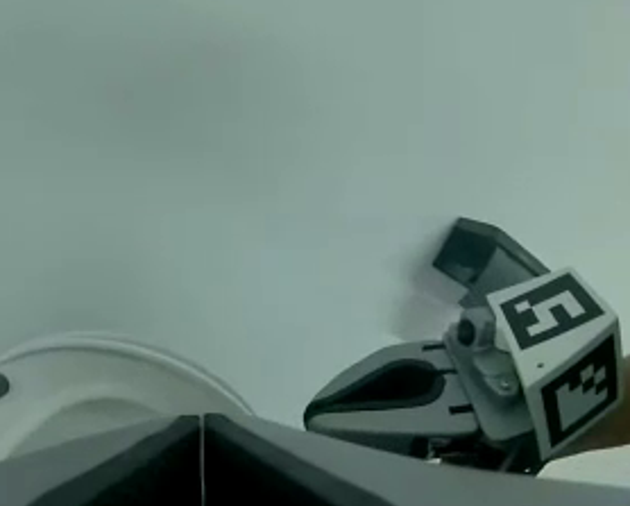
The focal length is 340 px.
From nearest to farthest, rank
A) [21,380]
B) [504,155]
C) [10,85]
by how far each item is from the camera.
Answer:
[21,380] < [10,85] < [504,155]

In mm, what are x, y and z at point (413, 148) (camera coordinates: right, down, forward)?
(171, -174, 587)

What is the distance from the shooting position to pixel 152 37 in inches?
17.64

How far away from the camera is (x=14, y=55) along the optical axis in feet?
1.269

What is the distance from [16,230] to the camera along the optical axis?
1.494 ft

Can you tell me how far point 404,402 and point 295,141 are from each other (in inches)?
16.65

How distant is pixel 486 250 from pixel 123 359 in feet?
1.798

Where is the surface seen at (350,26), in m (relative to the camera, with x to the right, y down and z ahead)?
(0.075, -0.366, 0.517)

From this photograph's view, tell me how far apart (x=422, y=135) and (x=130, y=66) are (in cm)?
49.8

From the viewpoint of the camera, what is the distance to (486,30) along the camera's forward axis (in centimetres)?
57.0

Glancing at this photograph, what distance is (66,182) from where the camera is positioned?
46.3cm

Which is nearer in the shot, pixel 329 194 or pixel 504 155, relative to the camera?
pixel 329 194

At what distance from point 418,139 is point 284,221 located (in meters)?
0.267

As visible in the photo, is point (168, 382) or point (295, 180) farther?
point (295, 180)

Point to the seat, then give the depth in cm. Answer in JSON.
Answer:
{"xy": [94, 386], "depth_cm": 23.3}

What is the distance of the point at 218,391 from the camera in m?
0.267

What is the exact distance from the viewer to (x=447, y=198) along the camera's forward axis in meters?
0.623

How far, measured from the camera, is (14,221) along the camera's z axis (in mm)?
451
